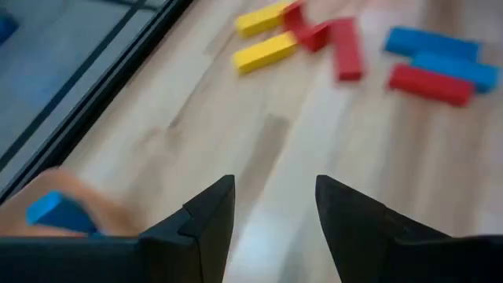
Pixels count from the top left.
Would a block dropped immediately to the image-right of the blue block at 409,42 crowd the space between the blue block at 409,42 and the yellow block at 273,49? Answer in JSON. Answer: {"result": "no"}
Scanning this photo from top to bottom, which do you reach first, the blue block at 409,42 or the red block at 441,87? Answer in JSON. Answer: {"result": "the blue block"}
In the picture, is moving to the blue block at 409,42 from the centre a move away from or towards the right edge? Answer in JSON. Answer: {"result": "towards"}
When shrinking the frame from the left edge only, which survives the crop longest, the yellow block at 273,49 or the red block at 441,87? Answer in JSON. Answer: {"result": "the red block"}
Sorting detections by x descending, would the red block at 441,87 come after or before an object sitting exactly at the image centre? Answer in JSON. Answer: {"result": "before"}
